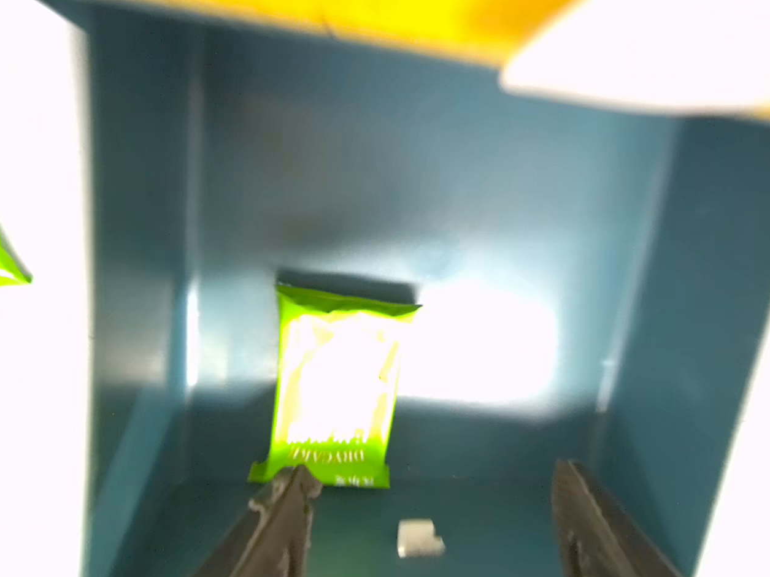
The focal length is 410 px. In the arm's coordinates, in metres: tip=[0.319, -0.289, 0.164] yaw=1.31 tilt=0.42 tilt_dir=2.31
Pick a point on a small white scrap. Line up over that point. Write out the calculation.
Small white scrap: at (431, 547)
Spot straight below the gripper: (373, 361)
Error right in the picture ≈ 0.018 m
Error up in the picture ≈ -0.063 m
Picture right, in the arm's axes = (cos(yaw), sin(yaw)) = (cos(1.31), sin(1.31)) = (0.258, 0.966)
Picture up, in the arm's axes = (-sin(yaw), cos(yaw)) = (-0.966, 0.258)
Move = error right × picture right + error up × picture up = 0.018 × (0.258, 0.966) + (-0.063) × (-0.966, 0.258) = (0.066, 0.001) m
Goal = tip + move = (0.319, -0.289) + (0.066, 0.001) = (0.385, -0.288) m
Distance to move = √(0.066² + 0.001²) = 0.066 m
Lined up already (within 0.02 m)? 0.066 ≥ 0.02, so no
